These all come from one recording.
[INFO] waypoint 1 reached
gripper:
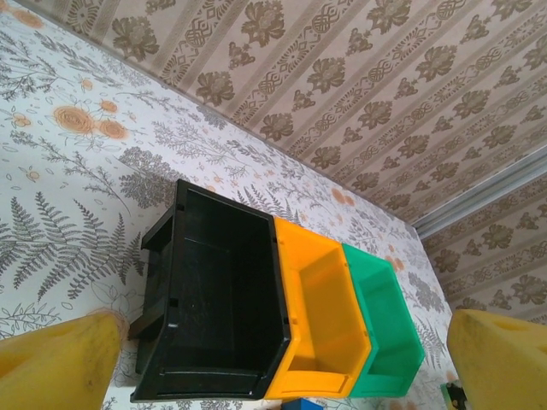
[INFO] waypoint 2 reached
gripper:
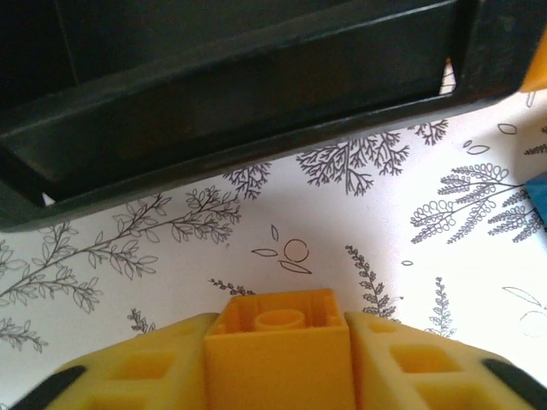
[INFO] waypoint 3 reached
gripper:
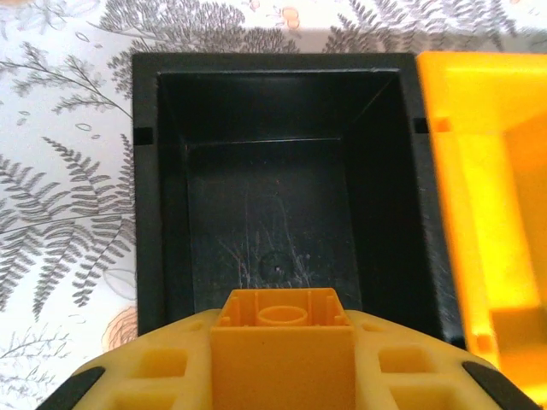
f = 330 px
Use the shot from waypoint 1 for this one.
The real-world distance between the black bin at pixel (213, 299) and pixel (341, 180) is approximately 0.516 metres.
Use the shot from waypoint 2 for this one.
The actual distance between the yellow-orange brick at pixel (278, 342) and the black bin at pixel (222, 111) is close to 0.052 metres.
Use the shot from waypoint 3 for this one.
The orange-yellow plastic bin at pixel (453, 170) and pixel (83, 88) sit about 0.209 metres from each other.
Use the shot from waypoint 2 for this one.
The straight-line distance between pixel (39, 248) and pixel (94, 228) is 0.020 metres.
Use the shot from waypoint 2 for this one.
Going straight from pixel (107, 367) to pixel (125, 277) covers 0.046 metres.
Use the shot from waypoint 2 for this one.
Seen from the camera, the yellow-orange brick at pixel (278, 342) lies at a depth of 0.076 metres.
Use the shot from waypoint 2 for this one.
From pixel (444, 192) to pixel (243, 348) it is 0.072 metres.
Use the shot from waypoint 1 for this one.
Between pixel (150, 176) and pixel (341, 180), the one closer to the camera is pixel (150, 176).
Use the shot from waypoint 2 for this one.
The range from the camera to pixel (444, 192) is 0.099 metres.
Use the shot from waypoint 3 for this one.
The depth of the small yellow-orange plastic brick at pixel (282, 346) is 0.063 metres.
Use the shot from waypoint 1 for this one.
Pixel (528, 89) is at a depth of 0.646 metres.
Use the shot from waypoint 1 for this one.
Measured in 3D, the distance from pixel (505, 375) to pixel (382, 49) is 0.581 metres.
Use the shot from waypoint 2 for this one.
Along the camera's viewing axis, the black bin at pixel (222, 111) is 0.064 metres out.
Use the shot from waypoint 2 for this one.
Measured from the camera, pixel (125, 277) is 0.107 metres away.
